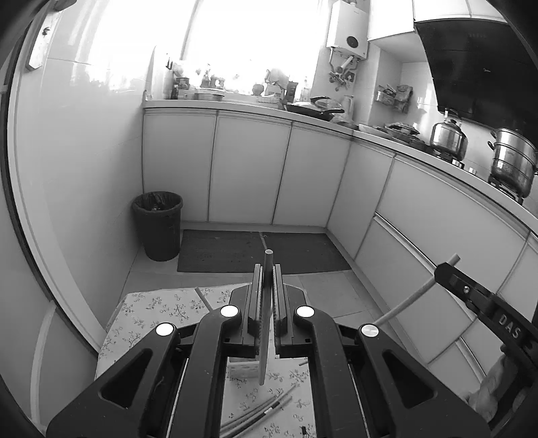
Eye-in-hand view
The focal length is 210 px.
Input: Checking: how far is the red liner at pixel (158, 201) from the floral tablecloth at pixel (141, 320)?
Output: 73.5 cm
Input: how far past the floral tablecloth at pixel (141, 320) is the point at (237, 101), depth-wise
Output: 94.6 cm
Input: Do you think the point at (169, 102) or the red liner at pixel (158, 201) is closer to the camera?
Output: the point at (169, 102)
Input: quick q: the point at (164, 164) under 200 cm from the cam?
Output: yes
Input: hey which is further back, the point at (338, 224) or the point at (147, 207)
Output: the point at (338, 224)
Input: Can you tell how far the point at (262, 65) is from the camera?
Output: 134.6 cm
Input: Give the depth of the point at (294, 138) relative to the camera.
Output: 107.3 cm
